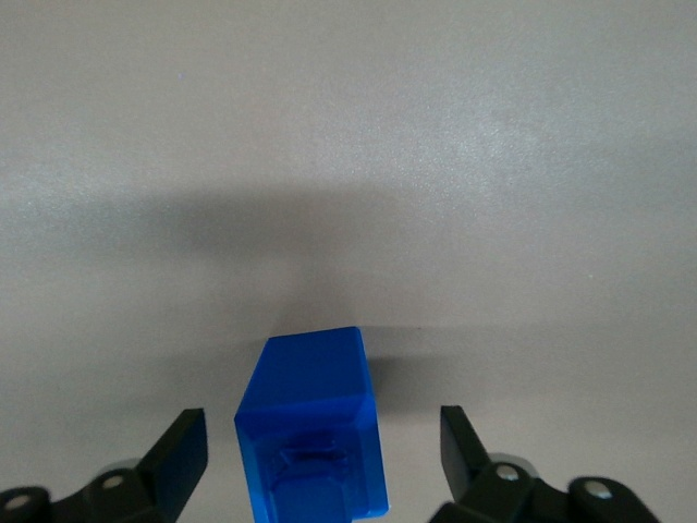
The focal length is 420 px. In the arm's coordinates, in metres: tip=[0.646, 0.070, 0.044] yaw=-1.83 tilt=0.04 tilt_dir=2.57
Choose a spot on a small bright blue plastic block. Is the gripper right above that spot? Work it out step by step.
Small bright blue plastic block: at (306, 420)
Spot straight below the gripper: (327, 406)
Gap right in the picture ≈ -0.005 m
Gap up in the picture ≈ 0.005 m, after correcting for the viewing angle (in raw pixels, the point is below the landing spot)
Picture right, in the arm's axes = (cos(yaw), sin(yaw)) = (cos(-1.83), sin(-1.83)) = (-0.256, -0.967)
Picture up, in the arm's axes = (-sin(yaw), cos(yaw)) = (0.967, -0.256)
Move = gap right * picture right + gap up * picture up = -0.005 * (-0.256, -0.967) + 0.005 * (0.967, -0.256) = (0.006, 0.004) m
Target = tip + move = (0.646, 0.070) + (0.006, 0.004) = (0.652, 0.074) m
Length of the move = sqrt(0.006^2 + 0.004^2) = 0.007 m
Lined up (within 0.02 m)? 0.007 < 0.02, so yes
